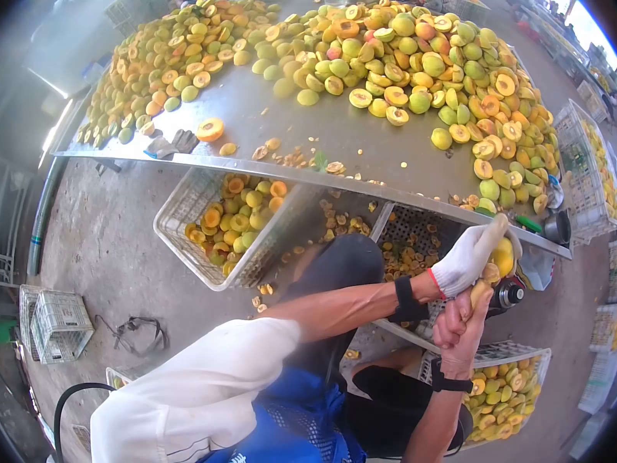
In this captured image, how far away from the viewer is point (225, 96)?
620mm

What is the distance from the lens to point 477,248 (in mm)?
243

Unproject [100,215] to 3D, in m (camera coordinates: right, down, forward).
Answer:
(-1.319, -0.102, 1.065)

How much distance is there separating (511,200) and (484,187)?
110 millimetres

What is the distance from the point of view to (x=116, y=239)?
3.316ft

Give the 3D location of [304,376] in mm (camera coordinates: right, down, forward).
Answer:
(-6, 271, 384)

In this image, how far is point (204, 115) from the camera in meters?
0.609

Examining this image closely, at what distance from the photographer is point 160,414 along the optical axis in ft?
0.314

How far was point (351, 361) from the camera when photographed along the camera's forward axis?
2.541 ft

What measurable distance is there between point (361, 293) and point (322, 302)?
0.058m

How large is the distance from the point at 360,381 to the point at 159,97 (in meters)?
1.236

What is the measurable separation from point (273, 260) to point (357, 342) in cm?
44.4

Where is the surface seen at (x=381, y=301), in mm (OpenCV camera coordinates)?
(99, 95, 302)

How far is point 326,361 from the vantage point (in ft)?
1.351

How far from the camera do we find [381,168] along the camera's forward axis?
0.502m

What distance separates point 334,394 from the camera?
38.8 centimetres
